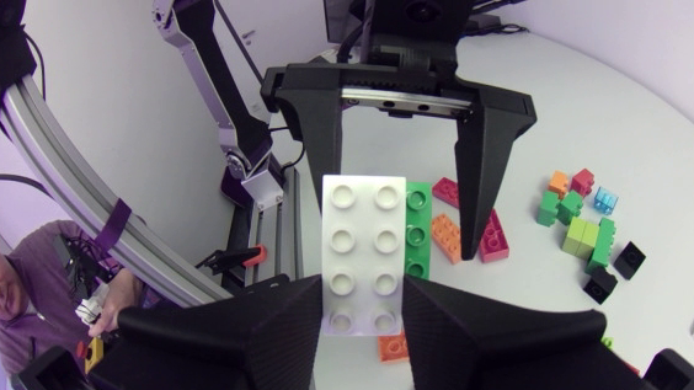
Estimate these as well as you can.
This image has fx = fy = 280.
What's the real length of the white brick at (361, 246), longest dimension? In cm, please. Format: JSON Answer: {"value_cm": 6.3}
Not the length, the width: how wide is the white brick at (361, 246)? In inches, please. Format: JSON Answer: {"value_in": 1.2}
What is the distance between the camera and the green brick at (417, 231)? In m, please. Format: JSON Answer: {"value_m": 0.122}
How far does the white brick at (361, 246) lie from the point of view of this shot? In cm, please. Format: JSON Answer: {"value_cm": 10.7}
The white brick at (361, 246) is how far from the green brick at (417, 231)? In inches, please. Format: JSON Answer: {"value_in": 1.2}
